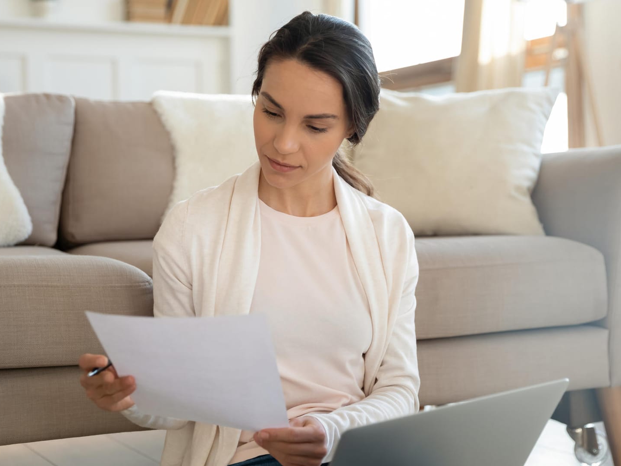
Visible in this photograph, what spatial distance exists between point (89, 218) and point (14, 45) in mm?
2082

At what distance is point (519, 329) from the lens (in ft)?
5.20

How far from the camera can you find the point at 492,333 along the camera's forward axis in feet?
5.16

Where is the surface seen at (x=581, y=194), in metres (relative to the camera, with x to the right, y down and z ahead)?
(0.66, -0.09, 1.75)

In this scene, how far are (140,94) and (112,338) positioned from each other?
335cm

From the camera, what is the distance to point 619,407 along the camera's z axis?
5.34 ft

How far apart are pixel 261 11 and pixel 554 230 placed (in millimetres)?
2701

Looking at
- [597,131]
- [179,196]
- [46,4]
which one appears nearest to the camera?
[179,196]

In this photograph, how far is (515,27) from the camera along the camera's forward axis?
3.09m

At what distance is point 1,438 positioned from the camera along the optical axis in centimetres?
116

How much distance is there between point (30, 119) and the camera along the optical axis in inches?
74.2

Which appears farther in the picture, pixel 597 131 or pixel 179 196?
pixel 597 131

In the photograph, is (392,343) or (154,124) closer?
(392,343)

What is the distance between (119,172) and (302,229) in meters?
1.05

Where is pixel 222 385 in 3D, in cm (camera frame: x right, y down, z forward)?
(-9, 15, 72)

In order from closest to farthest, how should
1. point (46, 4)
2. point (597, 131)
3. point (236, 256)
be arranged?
point (236, 256)
point (597, 131)
point (46, 4)

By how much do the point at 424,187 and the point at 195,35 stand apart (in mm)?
2455

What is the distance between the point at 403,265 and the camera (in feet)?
3.43

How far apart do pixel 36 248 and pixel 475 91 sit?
2136 millimetres

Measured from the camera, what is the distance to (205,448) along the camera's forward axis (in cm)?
92

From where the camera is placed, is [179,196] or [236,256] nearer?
[236,256]

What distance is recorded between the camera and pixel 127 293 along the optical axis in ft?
3.97

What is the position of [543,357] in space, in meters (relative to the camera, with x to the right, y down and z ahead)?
(0.51, 0.27, 1.57)
